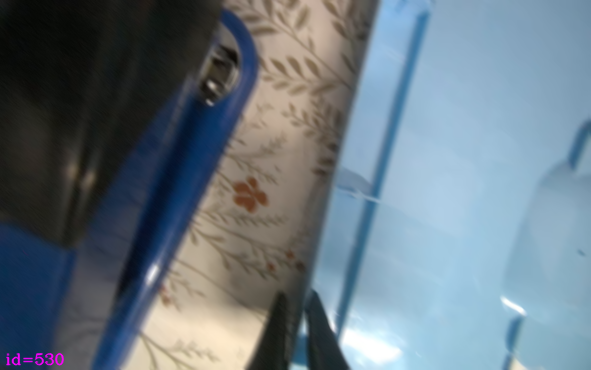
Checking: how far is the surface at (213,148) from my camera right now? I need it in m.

Approximately 0.083 m.

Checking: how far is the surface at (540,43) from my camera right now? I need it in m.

Approximately 0.089 m.

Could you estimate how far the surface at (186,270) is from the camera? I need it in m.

Approximately 0.094 m.

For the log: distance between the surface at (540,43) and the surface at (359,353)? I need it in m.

Approximately 0.153 m.

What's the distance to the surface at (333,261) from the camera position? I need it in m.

Approximately 0.096 m.

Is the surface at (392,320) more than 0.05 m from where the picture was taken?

Yes.

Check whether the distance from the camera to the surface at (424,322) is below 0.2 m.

Yes.

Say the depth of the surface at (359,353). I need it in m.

Approximately 0.101 m.

